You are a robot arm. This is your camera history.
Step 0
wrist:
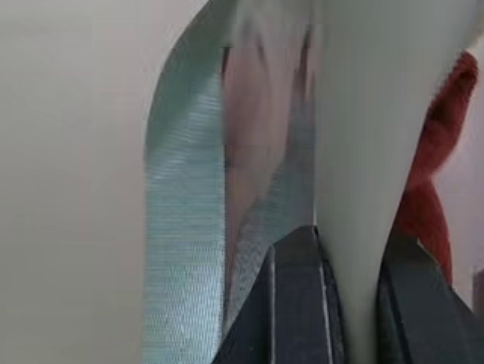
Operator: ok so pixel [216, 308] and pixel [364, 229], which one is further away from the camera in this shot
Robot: pixel [216, 308]
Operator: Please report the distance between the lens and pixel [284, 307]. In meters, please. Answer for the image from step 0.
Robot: 0.066
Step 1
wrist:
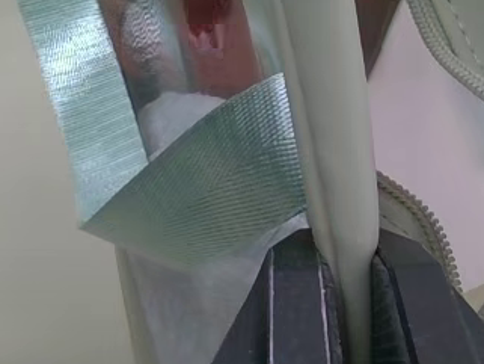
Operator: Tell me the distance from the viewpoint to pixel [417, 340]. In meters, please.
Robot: 0.063
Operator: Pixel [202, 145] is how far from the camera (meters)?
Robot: 0.104
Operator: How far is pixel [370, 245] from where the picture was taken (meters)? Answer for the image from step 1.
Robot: 0.077
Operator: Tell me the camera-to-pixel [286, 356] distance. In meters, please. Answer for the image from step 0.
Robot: 0.061
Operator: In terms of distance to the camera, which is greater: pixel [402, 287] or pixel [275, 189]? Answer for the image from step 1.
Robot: pixel [275, 189]
